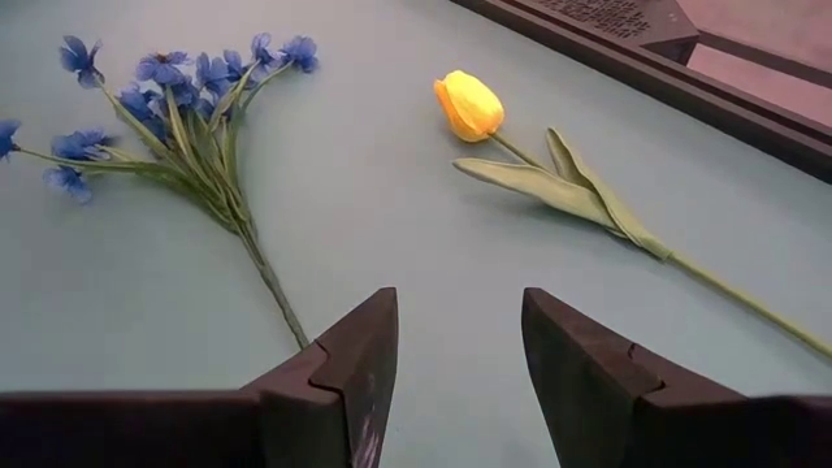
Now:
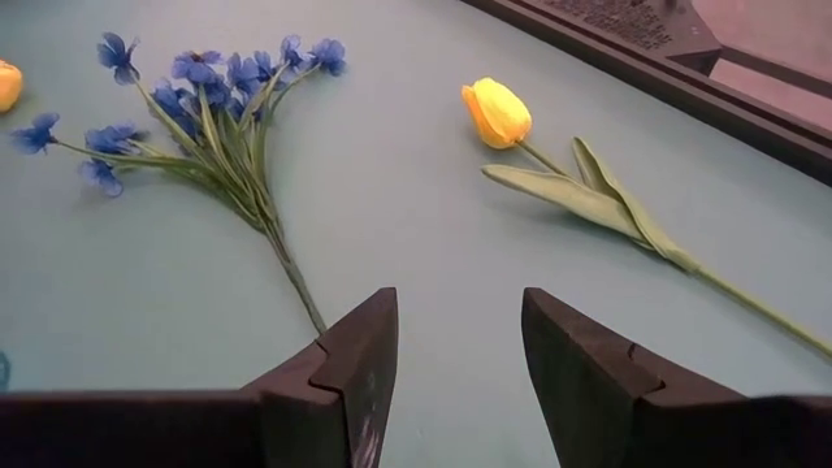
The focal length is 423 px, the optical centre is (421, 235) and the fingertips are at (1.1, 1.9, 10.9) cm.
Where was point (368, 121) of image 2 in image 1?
[341, 118]
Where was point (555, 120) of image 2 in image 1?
[528, 111]
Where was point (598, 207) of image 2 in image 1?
[571, 197]
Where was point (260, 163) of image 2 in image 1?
[232, 164]
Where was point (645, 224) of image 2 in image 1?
[618, 212]
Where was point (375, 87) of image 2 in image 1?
[347, 84]
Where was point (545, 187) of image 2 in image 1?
[517, 179]
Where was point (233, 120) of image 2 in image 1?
[203, 121]
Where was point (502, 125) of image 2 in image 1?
[473, 117]
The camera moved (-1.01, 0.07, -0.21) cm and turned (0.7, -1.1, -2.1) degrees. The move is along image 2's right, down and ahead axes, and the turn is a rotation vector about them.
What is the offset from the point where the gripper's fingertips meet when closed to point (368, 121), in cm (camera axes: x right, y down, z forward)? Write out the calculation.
In image 1: (341, 118)
Lens distortion: small
With the camera's turn undone = (341, 118) rotated by (-0.7, 1.1, 2.1) degrees = (354, 121)
Parallax in x = 354 - 368 = -14 px
Pixels from centre = 354 - 421 = -67 px
Depth = (focal length · move right - pixels from centre · move ahead) / parallax = (423 · (-1.01) - (-67) · (-0.21)) / (-14) = (-427.23 - 14.07) / (-14) = -441.3 / (-14) = 31.5 cm
Right of the camera = (x - centre x) · depth / focal length = (368 - 421) · 31.5 / 423 = -3.9 cm
Down from the camera = (y - centre y) · depth / focal length = (121 - 235) · 31.5 / 423 = -8.5 cm
Offset = (right, down, depth) - fingertips = (-3.9, -8.5, 31.5) - (1.1, 1.9, 10.9) = (-5.0, -10.4, 20.6) cm
Between the fingers? no
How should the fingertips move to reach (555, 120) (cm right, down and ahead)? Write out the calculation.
In image 1: (528, 111)
Lens distortion: small, but the shift is too small to rely on once the turn is undone
Depth ≈ 28.5 cm
Right of the camera = (x - centre x) · depth / focal length = (555 - 421) · 28.5 / 423 = 9.0 cm
Down from the camera = (y - centre y) · depth / focal length = (120 - 235) · 28.5 / 423 = -7.7 cm
Offset = (right, down, depth) - fingertips = (9.0, -7.7, 28.5) - (1.1, 1.9, 10.9) = (7.9, -9.6, 17.6) cm
Between the fingers? no
